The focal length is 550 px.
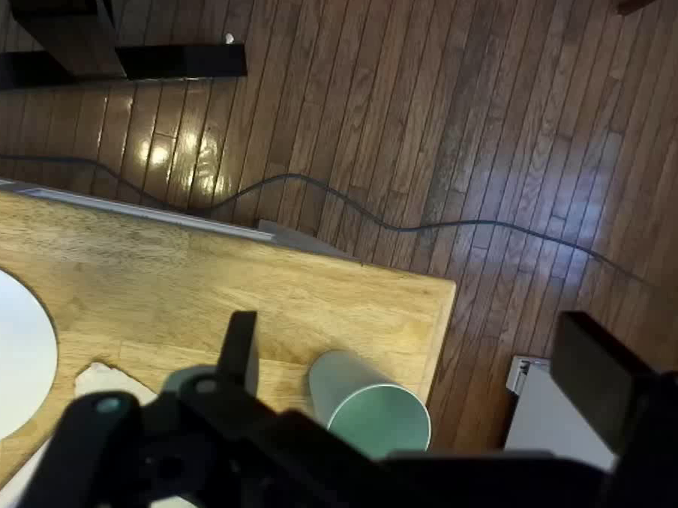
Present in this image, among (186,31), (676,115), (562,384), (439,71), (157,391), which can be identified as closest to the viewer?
(562,384)

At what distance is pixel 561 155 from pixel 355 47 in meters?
0.700

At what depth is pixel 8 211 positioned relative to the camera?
43.9 centimetres

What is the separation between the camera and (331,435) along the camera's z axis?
92 mm

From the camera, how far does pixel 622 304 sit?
183.1 centimetres

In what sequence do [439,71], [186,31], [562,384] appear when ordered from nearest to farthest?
[562,384], [186,31], [439,71]

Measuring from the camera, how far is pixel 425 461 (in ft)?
0.317

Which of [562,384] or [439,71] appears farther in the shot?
[439,71]

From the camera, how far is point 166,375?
504mm

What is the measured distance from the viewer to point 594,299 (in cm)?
179.6

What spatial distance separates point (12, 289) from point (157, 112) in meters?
0.969

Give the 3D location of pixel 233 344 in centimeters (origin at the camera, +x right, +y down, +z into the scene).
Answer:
(-2.6, 2.2, 13.3)

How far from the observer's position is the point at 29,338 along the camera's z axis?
1.482 feet

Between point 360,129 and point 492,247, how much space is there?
537 millimetres

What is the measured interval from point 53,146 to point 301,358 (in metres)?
1.025

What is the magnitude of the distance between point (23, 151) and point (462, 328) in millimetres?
1273

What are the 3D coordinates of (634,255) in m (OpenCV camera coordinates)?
(0.933, 0.004, 1.813)

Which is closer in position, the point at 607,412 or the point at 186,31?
the point at 607,412

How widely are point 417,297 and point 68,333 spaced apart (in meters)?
0.331

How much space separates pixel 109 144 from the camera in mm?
1296

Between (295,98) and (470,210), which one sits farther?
(470,210)

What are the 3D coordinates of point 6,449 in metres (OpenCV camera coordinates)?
(-0.298, 0.175, 0.473)

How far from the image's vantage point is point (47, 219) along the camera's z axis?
449 millimetres
